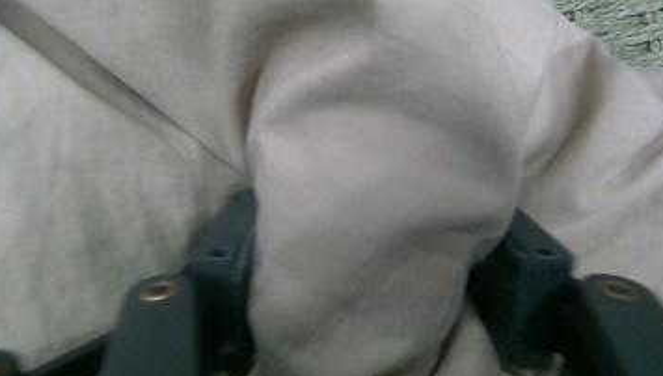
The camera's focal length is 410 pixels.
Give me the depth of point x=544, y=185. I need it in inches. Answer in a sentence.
Point x=544, y=185 lies at roughly 5 inches from the camera.
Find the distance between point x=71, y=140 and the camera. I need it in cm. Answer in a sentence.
Along the camera's viewing axis, point x=71, y=140 is 12 centimeters out.
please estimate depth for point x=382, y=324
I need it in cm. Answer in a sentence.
The distance from the camera to point x=382, y=324 is 8 centimeters.
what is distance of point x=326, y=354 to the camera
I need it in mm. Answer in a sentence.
The range from the camera to point x=326, y=354 is 76 millimeters.
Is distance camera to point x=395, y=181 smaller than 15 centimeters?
Yes.
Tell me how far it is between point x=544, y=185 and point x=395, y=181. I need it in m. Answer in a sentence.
The straight-line distance between point x=544, y=185 and point x=395, y=181 is 0.07 meters.
